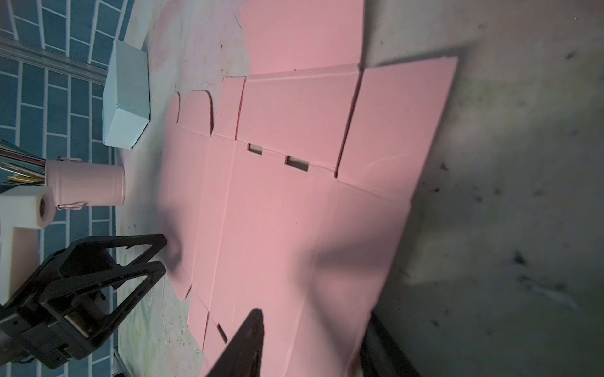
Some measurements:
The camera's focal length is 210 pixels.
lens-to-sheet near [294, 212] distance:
11.6 centimetres.
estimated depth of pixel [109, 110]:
36.2 centimetres.
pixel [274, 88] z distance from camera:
13.1 centimetres.
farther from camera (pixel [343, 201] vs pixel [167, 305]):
Pixel [167, 305].
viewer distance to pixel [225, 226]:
17.0 centimetres.
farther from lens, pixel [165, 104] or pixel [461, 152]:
Pixel [165, 104].
